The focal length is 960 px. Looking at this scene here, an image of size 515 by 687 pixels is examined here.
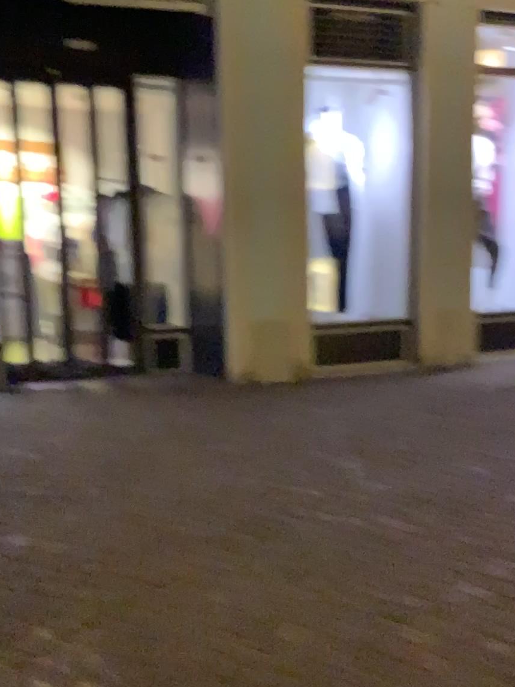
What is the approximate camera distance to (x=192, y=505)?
3.87 m

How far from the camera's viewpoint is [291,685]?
98.2 inches

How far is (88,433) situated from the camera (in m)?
4.84

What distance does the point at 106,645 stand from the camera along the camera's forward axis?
266 centimetres

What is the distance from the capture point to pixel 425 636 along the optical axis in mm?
2808

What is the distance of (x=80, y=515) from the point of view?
368cm

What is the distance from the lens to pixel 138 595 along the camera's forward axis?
3.00 meters

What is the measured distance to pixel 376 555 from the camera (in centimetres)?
342

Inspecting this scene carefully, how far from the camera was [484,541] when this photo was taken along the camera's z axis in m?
3.58
